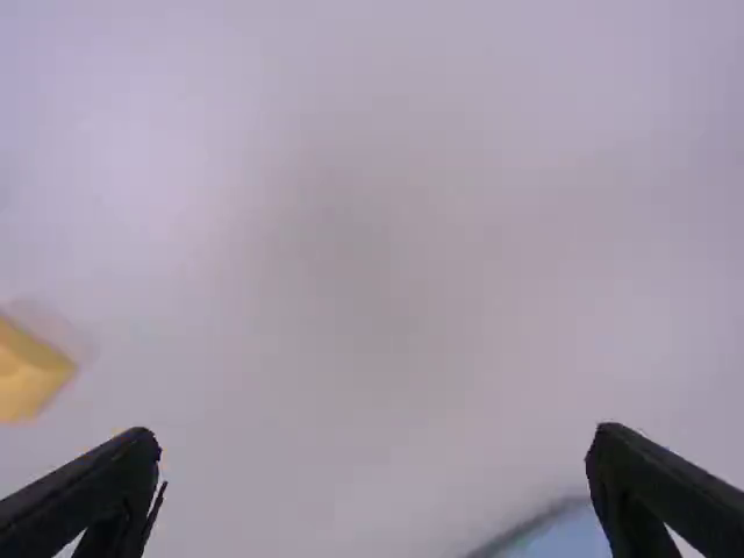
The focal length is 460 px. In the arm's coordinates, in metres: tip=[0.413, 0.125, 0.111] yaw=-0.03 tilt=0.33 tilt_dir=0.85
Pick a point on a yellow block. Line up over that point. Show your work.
Yellow block: pixel (35, 369)
Where the gripper would land: (315, 297)
Error right in the picture ≈ -0.128 m
Error up in the picture ≈ -0.022 m
Picture right, in the arm's axes = (cos(yaw), sin(yaw)) = (cos(-0.03), sin(-0.03)) = (1.000, -0.030)
Picture up, in the arm's axes = (-sin(yaw), cos(yaw)) = (0.030, 1.000)
Move = error right × picture right + error up × picture up = -0.128 × (1.000, -0.030) + (-0.022) × (0.030, 1.000) = (-0.129, -0.018) m
Goal = tip + move = (0.413, 0.125) + (-0.129, -0.018) = (0.284, 0.107) m
Distance to move = √((-0.129)² + (-0.018)²) = 0.130 m
Lined up before moving (within 0.02 m)? 0.130 ≥ 0.02, so no
